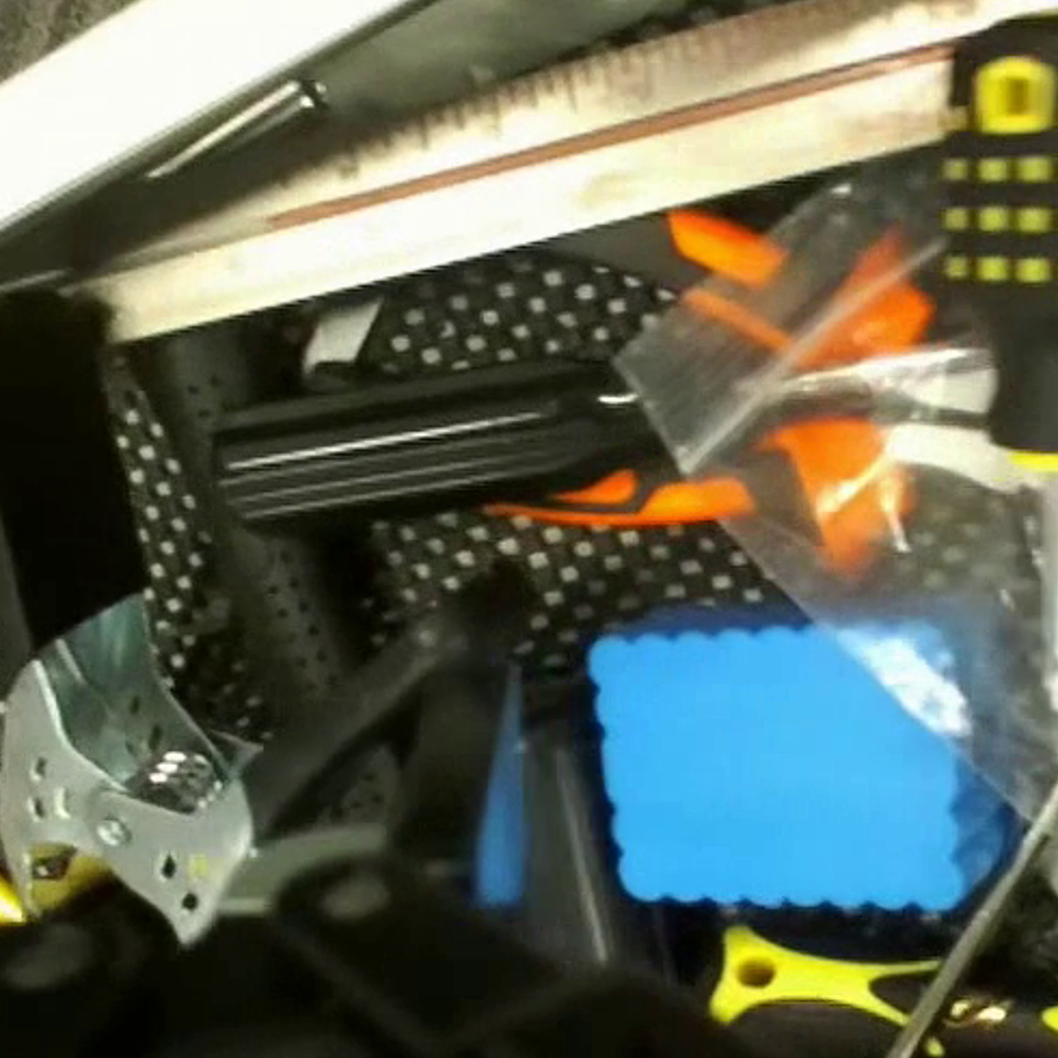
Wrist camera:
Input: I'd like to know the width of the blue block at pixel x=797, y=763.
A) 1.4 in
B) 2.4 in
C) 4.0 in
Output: B)
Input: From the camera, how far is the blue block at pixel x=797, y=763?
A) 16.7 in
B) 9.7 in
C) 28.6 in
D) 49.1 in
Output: B)
